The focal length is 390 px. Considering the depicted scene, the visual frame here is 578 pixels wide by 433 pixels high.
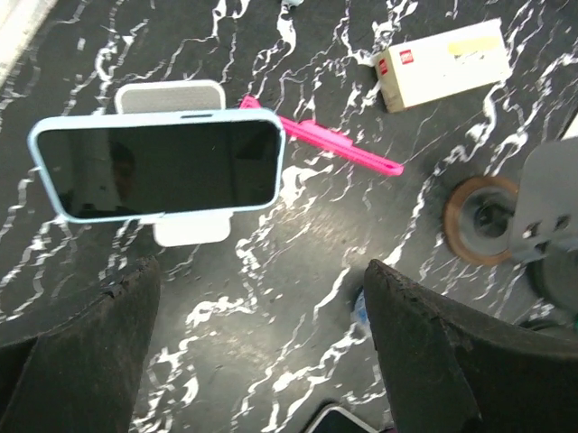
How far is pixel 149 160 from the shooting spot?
240mm

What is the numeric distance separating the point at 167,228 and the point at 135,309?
230 millimetres

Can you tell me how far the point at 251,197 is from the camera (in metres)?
0.28

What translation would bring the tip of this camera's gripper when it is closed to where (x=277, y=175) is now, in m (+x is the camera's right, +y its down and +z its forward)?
(0.003, -0.047, 0.119)

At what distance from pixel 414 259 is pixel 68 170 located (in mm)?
320

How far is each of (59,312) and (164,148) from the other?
16.4cm

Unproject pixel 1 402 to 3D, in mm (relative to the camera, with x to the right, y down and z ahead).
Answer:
(-45, 29, 58)

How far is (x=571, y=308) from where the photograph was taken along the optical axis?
0.42m

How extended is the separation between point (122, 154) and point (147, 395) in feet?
0.78

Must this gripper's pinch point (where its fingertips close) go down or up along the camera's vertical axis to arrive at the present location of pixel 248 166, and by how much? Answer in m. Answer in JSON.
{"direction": "up", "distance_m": 0.052}

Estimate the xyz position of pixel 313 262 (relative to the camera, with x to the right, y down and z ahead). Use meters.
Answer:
(0.023, 0.044, 0.379)

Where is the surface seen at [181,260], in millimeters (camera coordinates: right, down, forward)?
(-99, 40, 352)

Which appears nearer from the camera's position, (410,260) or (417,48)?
(417,48)

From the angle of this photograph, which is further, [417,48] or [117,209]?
[417,48]

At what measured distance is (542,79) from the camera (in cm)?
42.1

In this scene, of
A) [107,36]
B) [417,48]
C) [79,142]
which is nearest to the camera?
[79,142]

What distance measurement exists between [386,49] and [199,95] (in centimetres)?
22.7

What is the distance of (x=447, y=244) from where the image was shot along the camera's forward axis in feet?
1.33

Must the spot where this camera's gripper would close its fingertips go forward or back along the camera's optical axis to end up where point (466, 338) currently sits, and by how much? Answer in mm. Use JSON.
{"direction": "back", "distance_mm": 72}

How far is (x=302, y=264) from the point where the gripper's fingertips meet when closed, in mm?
231

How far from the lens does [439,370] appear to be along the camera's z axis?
8.7 cm

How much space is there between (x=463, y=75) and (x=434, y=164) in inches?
3.38

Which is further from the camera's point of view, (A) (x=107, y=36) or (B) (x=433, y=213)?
(B) (x=433, y=213)

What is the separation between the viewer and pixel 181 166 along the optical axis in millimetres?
248

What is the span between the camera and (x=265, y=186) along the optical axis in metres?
0.27

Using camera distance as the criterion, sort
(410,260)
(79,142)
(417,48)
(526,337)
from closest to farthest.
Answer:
(526,337), (79,142), (417,48), (410,260)

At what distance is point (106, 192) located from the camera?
249mm
